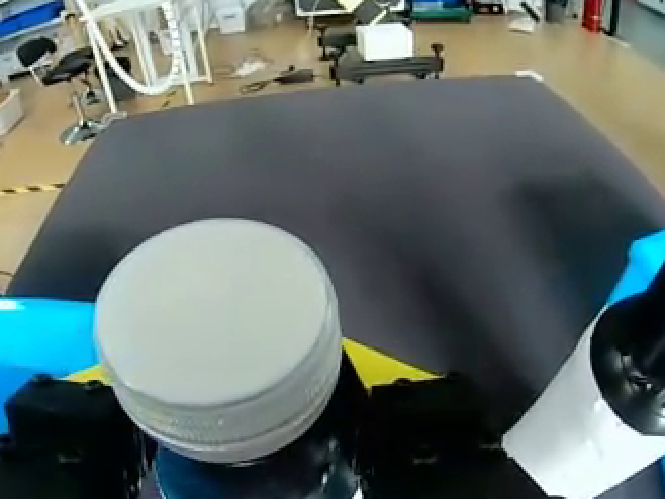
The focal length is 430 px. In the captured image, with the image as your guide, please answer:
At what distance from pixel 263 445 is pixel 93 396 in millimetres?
39

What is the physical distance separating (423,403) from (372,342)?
0.20m

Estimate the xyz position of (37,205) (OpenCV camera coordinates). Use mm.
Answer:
(-1327, -170, 1600)

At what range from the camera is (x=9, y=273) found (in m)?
1.29

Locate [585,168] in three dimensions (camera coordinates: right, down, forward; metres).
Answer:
(0.289, -0.080, 0.418)

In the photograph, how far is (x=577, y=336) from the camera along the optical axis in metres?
0.27

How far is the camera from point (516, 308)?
0.30 meters

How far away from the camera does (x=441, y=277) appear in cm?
32.4

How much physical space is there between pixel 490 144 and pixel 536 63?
269.5cm

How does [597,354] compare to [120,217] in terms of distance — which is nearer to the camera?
[597,354]

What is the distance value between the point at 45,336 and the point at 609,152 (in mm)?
589

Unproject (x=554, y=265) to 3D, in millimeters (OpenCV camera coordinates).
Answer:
(186, 18, 323)

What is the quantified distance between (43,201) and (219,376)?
2.04 m

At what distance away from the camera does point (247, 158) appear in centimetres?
45.2

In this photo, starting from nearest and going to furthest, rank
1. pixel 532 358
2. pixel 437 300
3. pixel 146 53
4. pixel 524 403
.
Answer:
pixel 524 403, pixel 532 358, pixel 437 300, pixel 146 53

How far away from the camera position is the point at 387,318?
301 mm

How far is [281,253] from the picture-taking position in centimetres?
7.7

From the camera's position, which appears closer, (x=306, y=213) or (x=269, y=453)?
(x=269, y=453)

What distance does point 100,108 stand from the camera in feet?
7.35

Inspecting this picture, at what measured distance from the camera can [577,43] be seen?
2.86 m

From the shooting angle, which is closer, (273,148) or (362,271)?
(362,271)

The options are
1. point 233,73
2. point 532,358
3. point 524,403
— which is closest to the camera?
point 524,403

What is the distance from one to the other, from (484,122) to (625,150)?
188.7 centimetres
